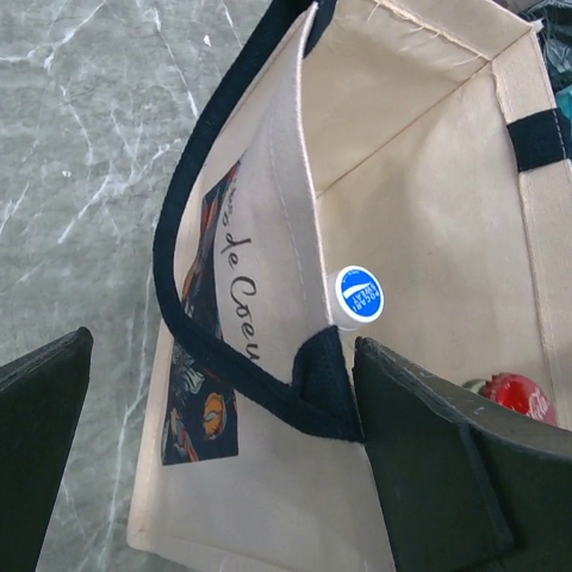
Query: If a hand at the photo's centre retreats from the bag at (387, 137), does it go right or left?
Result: left
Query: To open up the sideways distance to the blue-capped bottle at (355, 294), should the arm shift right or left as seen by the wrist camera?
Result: left
